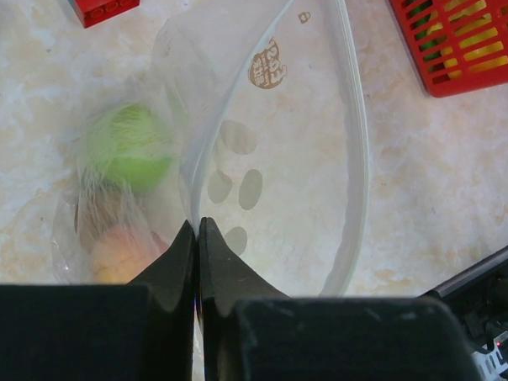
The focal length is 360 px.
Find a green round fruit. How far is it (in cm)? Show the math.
Position in the image: (128, 139)
Edges: (96, 121), (166, 174)
Size in pixels = √((166 - 96)² + (174 - 121)²) = 88 px
Actual size ≈ 8.1 cm
Depth = focal length × actual size / size in pixels = 360 × 8.1 / 88 = 33.1 cm
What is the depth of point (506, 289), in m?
0.423
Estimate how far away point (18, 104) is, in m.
0.345
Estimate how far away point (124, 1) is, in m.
0.362
